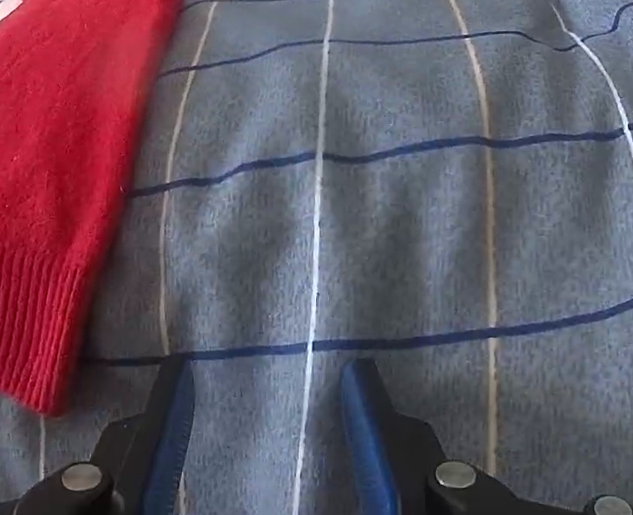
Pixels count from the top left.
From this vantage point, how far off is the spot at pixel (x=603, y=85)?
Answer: 15.0 centimeters
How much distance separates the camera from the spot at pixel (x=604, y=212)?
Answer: 13.1 centimeters
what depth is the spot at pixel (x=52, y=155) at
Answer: 16.2 centimeters
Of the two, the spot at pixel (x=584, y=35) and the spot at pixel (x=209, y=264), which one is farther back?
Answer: the spot at pixel (x=584, y=35)
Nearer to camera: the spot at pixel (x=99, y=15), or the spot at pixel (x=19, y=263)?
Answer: the spot at pixel (x=19, y=263)
